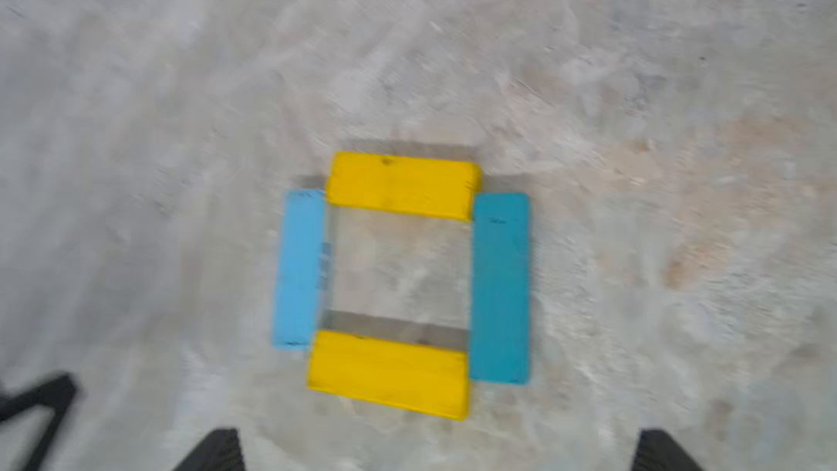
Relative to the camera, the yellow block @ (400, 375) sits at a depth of 11in.
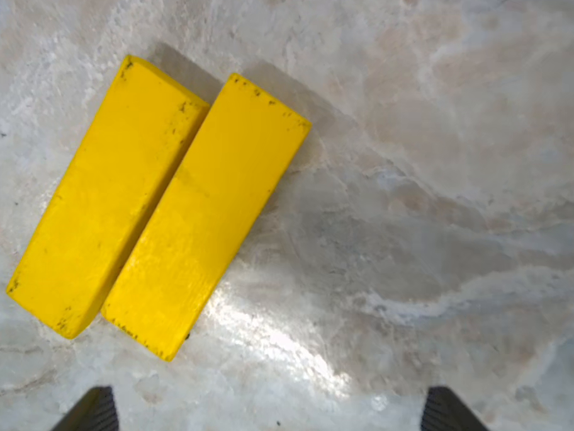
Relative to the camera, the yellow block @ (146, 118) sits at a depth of 5in.
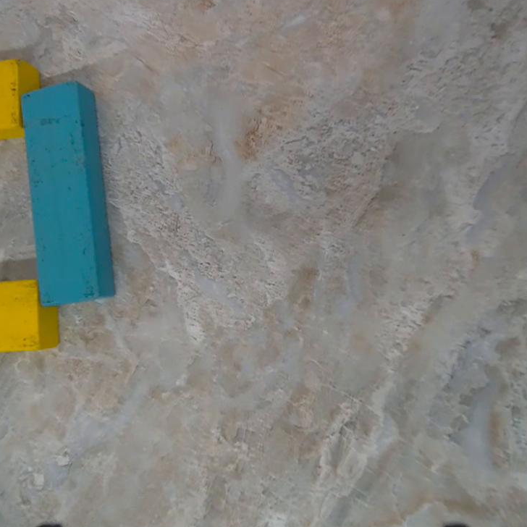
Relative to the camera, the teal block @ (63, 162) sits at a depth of 8in.
